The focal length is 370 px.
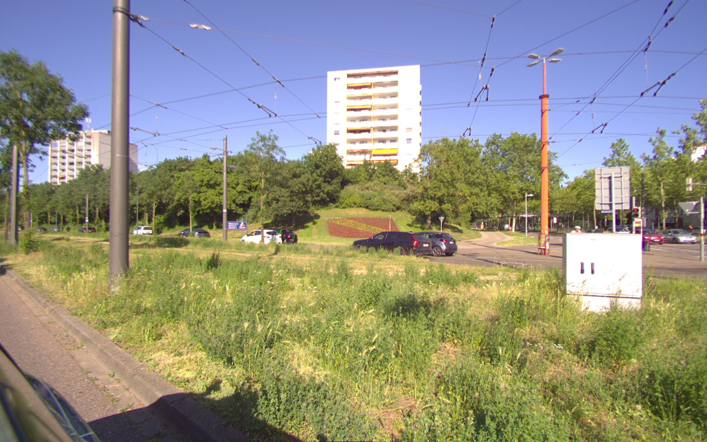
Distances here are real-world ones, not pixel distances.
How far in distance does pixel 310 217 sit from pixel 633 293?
155 feet

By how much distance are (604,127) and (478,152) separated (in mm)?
61396

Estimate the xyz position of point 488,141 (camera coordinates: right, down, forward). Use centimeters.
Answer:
(2885, -1569, 7553)

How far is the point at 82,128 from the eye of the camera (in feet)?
52.6

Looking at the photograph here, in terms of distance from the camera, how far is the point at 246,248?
834 inches

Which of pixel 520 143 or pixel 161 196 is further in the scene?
pixel 520 143

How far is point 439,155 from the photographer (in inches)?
1787

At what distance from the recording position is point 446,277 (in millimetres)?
9092

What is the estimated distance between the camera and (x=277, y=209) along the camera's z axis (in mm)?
42876

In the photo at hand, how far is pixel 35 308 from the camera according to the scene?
22.4ft

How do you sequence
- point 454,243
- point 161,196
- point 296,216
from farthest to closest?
1. point 296,216
2. point 161,196
3. point 454,243

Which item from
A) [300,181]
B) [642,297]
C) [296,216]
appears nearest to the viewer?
[642,297]

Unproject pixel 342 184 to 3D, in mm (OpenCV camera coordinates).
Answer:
(-992, -5865, 62701)

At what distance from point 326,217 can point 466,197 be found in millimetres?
18998

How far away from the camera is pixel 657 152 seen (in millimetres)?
43926

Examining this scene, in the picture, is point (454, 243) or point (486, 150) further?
point (486, 150)

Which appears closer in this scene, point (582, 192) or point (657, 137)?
point (657, 137)

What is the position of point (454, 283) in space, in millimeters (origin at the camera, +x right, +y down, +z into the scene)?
(2436, 1419, 8438)

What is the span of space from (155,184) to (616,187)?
41585mm

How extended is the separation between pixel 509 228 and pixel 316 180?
112ft

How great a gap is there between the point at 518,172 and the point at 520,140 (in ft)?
19.4

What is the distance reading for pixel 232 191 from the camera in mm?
54453

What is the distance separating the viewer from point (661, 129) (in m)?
44.2
